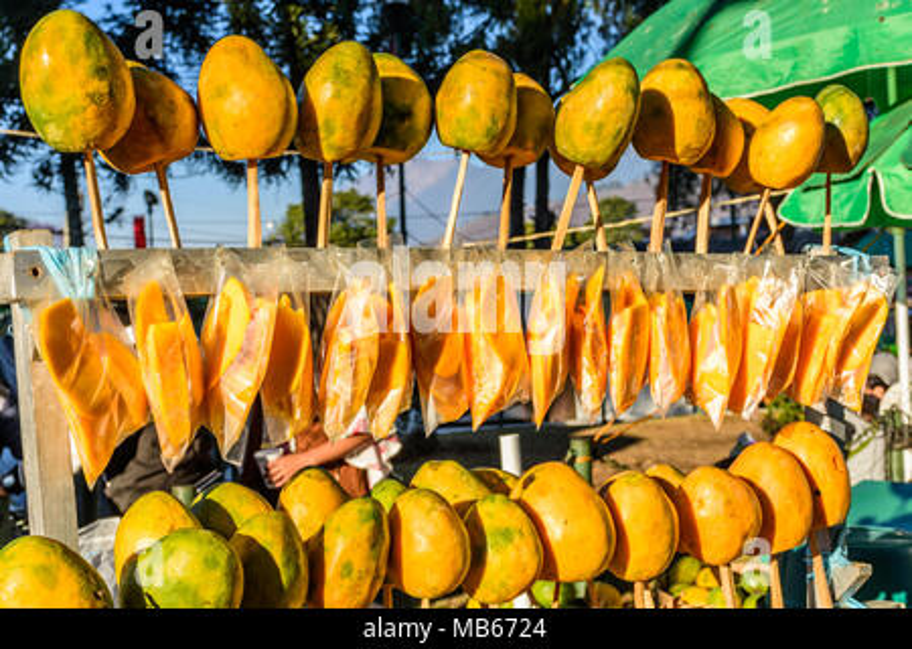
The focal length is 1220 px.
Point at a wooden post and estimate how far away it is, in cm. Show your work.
Location: (43, 428)
Endpoints: (19, 234), (55, 538)
Size in the image = √((55 - 19)² + (538 - 234)²) = 306 px
Physical size ≈ 29.0 cm
Depth = focal length · physical size / size in the image = 1220 · 29.0 / 306 = 115.6 cm
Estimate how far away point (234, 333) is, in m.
1.208
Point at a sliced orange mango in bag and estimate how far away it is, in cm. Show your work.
Location: (550, 339)
Endpoints: (540, 426), (556, 272)
Size in the image = √((556 - 540)² + (426 - 272)²) = 155 px
Physical size ≈ 17.3 cm
Depth = focal length · physical size / size in the image = 1220 · 17.3 / 155 = 136.2 cm
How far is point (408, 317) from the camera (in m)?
1.313
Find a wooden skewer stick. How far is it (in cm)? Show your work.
Location: (96, 201)
Endpoints: (88, 153), (102, 248)
Size in the image = √((102 - 88)² + (248 - 153)²) = 96 px
Physical size ≈ 9.5 cm
Depth = focal length · physical size / size in the image = 1220 · 9.5 / 96 = 120.7 cm
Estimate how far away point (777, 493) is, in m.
1.495
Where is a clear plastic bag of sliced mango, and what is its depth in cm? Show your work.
Location: (167, 353)
Endpoints: (150, 254), (179, 461)
Size in the image = √((179 - 150)² + (461 - 254)²) = 209 px
Physical size ≈ 20.0 cm
Depth = focal length · physical size / size in the image = 1220 · 20.0 / 209 = 116.7 cm
